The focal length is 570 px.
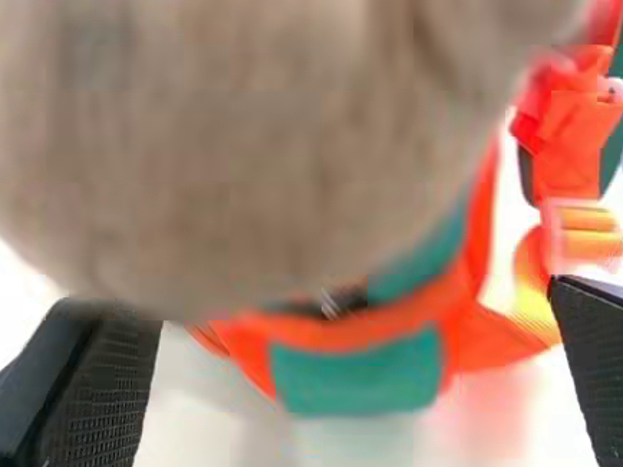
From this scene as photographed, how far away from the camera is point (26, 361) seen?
69 mm

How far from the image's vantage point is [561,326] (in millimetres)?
101

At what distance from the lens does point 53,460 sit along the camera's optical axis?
62 millimetres

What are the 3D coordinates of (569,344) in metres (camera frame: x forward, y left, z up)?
(0.098, -0.045, -0.020)

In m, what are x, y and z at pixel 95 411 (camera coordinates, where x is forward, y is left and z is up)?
(0.072, 0.028, -0.023)

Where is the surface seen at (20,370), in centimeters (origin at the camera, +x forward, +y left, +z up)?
(6.8, 3.5, -1.7)

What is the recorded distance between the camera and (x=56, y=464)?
62 mm

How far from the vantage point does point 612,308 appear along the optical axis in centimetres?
8.3

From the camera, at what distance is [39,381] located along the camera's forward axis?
0.215 feet

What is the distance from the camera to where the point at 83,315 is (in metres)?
0.08

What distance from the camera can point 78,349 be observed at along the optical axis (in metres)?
0.07

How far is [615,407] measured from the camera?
8.1cm
